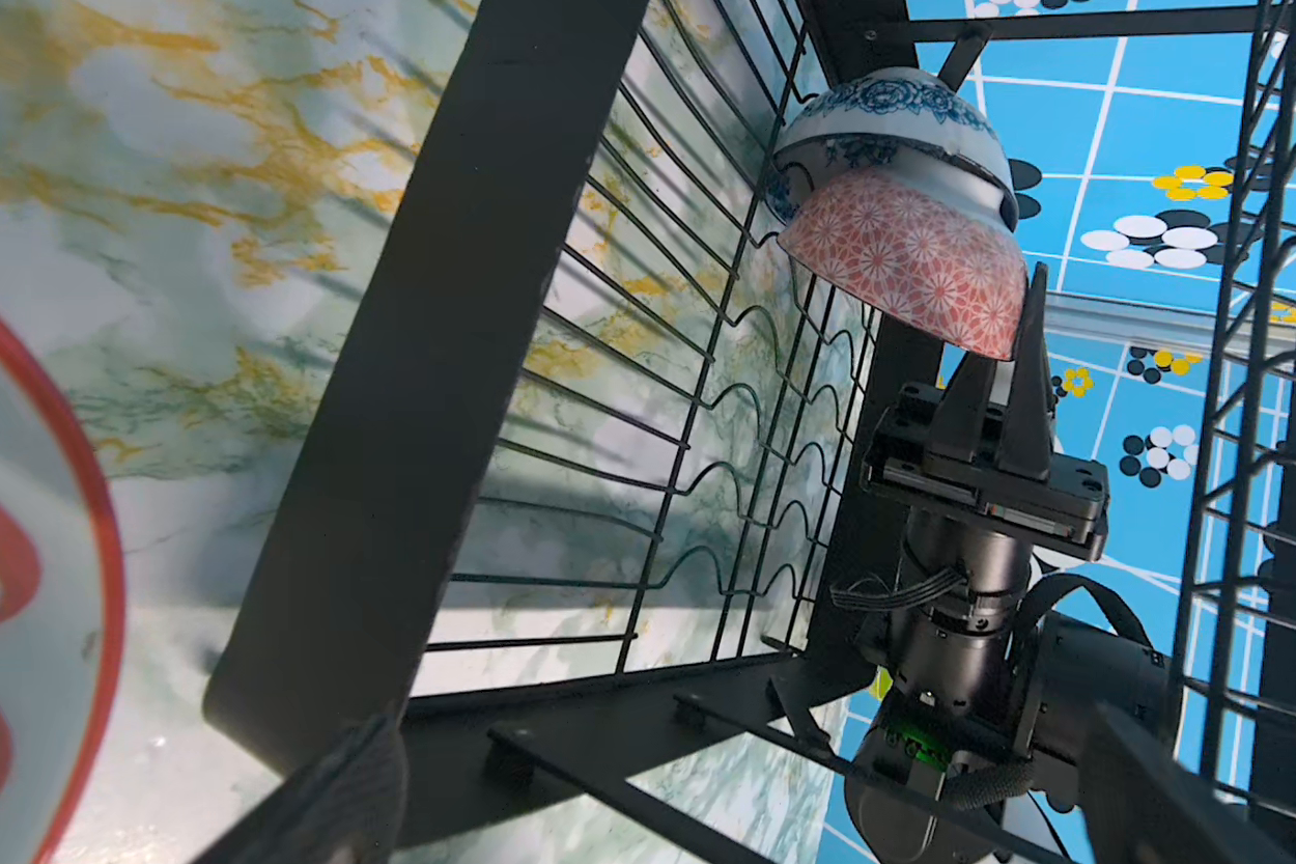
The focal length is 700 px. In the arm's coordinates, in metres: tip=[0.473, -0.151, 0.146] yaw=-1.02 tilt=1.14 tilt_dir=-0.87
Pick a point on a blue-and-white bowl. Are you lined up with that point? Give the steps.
Blue-and-white bowl: at (884, 112)
Where the gripper would land if it went straight down: (182, 523)
Error right in the image ≈ 0.244 m
Error up in the image ≈ 0.073 m
Image right, in the arm's axes = (cos(yaw), sin(yaw)) = (cos(-1.02), sin(-1.02)) = (0.523, -0.852)
Image up, in the arm's axes = (-sin(yaw), cos(yaw)) = (0.852, 0.523)
Move = error right × image right + error up × image up = 0.244 × (0.523, -0.852) + 0.073 × (0.852, 0.523) = (0.190, -0.170) m
New position = tip + move = (0.473, -0.151) + (0.190, -0.170) = (0.663, -0.321) m
Distance to move = √(0.190² + (-0.170)²) = 0.255 m
Lined up (within 0.02 m)? 0.255 ≥ 0.02, so no
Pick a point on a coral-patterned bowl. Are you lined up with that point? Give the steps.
Coral-patterned bowl: at (907, 270)
Where the gripper would land if it went straight down: (182, 523)
Error right in the image ≈ 0.213 m
Error up in the image ≈ 0.017 m
Image right, in the arm's axes = (cos(yaw), sin(yaw)) = (cos(-1.02), sin(-1.02)) = (0.523, -0.852)
Image up, in the arm's axes = (-sin(yaw), cos(yaw)) = (0.852, 0.523)
Move = error right × image right + error up × image up = 0.213 × (0.523, -0.852) + 0.017 × (0.852, 0.523) = (0.126, -0.173) m
New position = tip + move = (0.473, -0.151) + (0.126, -0.173) = (0.599, -0.324) m
Distance to move = √(0.126² + (-0.173)²) = 0.214 m
Lined up (within 0.02 m)? 0.214 ≥ 0.02, so no
